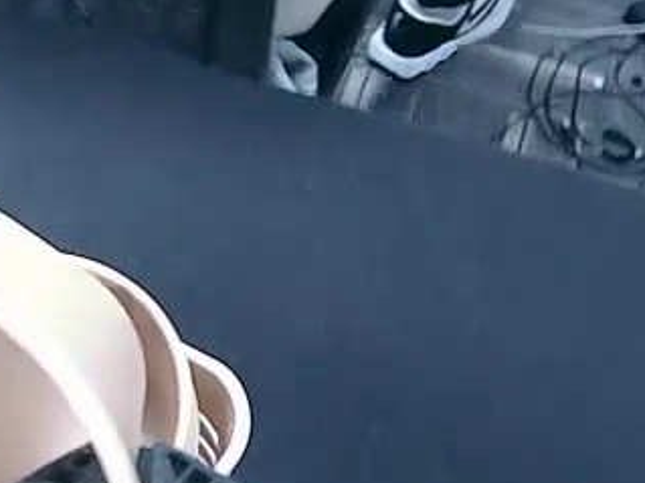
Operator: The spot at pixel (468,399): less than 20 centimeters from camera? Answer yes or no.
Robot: No
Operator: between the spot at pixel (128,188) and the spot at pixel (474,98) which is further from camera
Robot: It would be the spot at pixel (474,98).
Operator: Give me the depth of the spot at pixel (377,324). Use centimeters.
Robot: It's about 38.4 centimeters away.
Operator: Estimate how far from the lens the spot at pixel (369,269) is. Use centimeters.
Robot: It's roughly 39.5 centimeters from the lens.
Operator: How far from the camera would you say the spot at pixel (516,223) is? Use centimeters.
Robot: Looks like 41.6 centimeters.
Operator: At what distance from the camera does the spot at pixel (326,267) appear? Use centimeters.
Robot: The depth is 39.2 centimeters.
